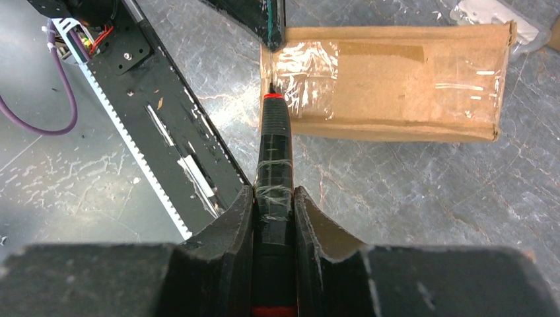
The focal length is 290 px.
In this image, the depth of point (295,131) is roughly 0.222m.
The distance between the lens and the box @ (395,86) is 0.198m.
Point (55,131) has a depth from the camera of 0.450m.
